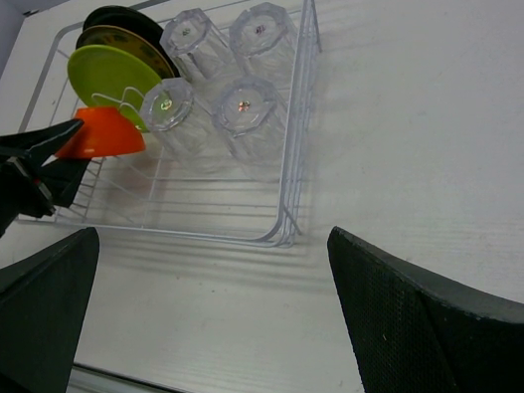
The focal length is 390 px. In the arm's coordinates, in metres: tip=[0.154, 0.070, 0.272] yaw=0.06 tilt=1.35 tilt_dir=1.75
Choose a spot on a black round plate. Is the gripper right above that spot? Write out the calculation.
Black round plate: at (126, 21)
Going straight down, the gripper lands at: (352, 302)
Offset right in the image ≈ -0.196 m
Offset up in the image ≈ 0.333 m
Image right, in the arm's axes = (cos(yaw), sin(yaw)) = (cos(0.06), sin(0.06)) = (0.998, 0.060)
Image up, in the arm's axes = (-sin(yaw), cos(yaw)) = (-0.060, 0.998)
Move = offset right × image right + offset up × image up = -0.196 × (0.998, 0.060) + 0.333 × (-0.060, 0.998) = (-0.216, 0.321) m
New position = tip + move = (0.154, 0.070) + (-0.216, 0.321) = (-0.062, 0.391) m
Distance to move = √((-0.216)² + 0.321²) = 0.387 m
Lined up (within 0.02 m)? 0.387 ≥ 0.02, so no
